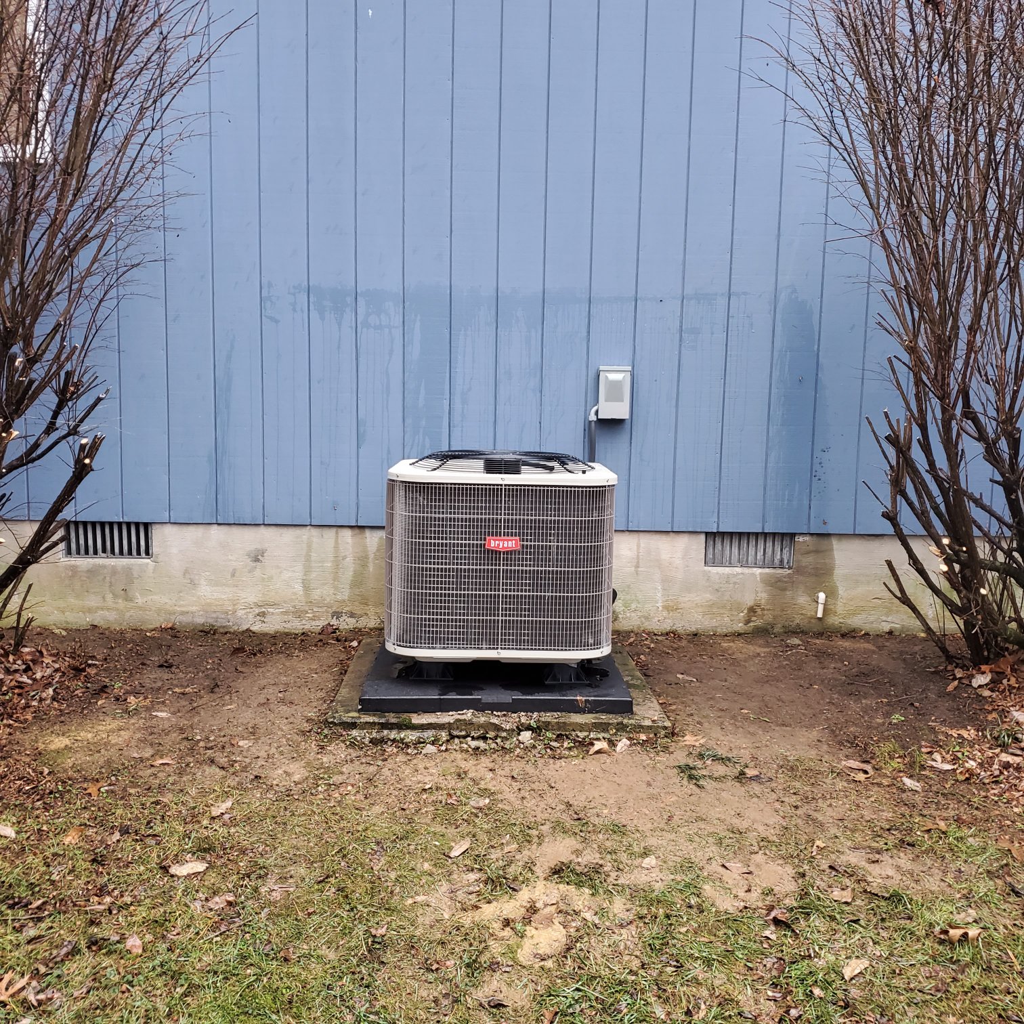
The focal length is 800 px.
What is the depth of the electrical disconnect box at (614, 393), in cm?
464.5
